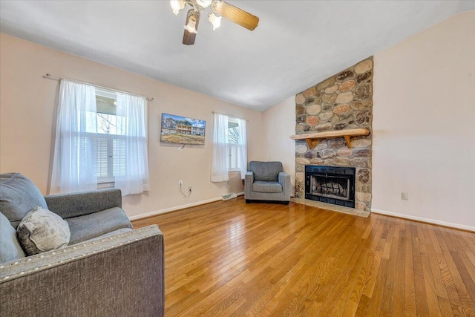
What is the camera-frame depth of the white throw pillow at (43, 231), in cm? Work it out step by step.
Edges: (16, 231), (70, 231)
Real size parallel to the image plane ≈ 31.4 cm
Size in the image = 70 - 16 = 54 px
Focal length ≈ 170 px
Distance from the camera = focal length × real size / size in the image = 170 × 31.4 / 54 = 98.9 cm
